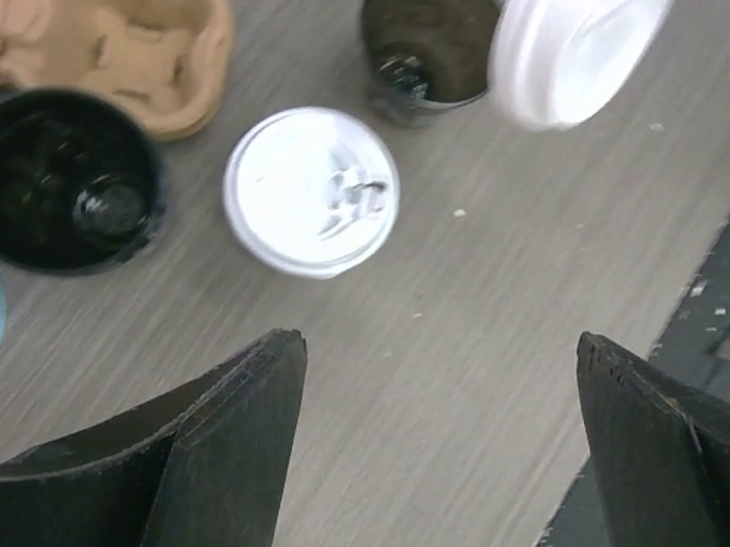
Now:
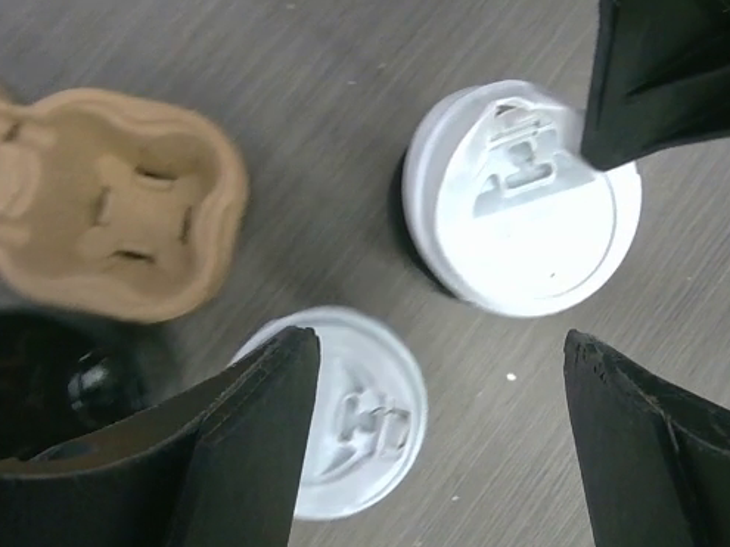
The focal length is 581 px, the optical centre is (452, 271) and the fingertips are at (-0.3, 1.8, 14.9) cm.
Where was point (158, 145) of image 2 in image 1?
out of view
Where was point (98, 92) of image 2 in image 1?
out of view
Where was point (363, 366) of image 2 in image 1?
[346, 146]
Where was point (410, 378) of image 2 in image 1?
[385, 156]
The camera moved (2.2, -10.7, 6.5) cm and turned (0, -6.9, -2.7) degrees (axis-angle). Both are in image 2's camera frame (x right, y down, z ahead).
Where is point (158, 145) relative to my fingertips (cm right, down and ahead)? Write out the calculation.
In image 1: out of view, so can't triangulate
Estimated depth ≈ 28.4 cm
Right of the camera = (x - centre x) × depth / focal length = (158 - 452) × 28.4 / 581 = -14.4 cm
Down from the camera = (y - centre y) × depth / focal length = (145 - 271) × 28.4 / 581 = -6.2 cm
From the fingertips = (right, down, depth) - fingertips = (-14.4, -6.2, 28.4) - (-0.3, 1.8, 14.9) = (-14.1, -8.0, 13.5) cm
Would closing now pinch that exact spot? no
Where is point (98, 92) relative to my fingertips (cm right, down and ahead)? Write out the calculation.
In image 1: out of view, so can't triangulate
Estimated depth ≈ 26.9 cm
Right of the camera ≈ -16.6 cm
Down from the camera ≈ -8.4 cm
From the fingertips = (right, down, depth) - fingertips = (-16.6, -8.4, 26.9) - (-0.3, 1.8, 14.9) = (-16.3, -10.2, 12.0) cm
Would closing now pinch that exact spot? no
